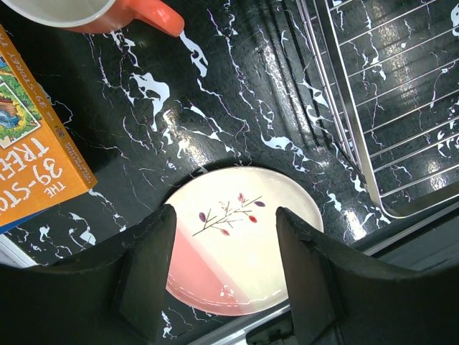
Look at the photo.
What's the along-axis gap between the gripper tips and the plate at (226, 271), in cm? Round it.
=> 5 cm
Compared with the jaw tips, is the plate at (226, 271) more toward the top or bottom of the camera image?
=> bottom
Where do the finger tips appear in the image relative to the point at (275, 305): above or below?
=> above
